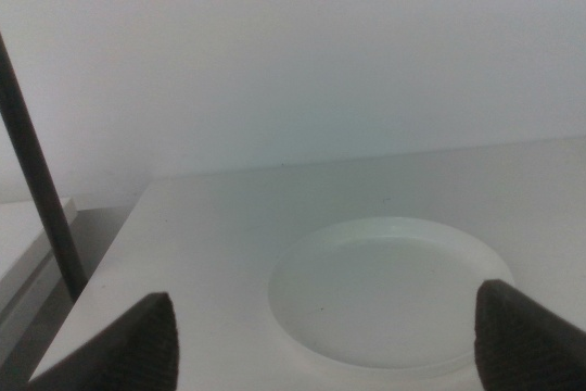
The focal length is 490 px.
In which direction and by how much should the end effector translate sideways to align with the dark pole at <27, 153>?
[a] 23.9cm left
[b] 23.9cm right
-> [a] 23.9cm left
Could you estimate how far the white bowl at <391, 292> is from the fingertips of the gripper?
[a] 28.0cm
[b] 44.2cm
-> [a] 28.0cm
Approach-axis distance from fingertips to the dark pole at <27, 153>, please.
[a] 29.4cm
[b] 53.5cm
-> [a] 29.4cm
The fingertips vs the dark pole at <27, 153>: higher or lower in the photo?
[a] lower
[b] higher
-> [a] lower
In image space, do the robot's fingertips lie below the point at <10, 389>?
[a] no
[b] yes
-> [a] no
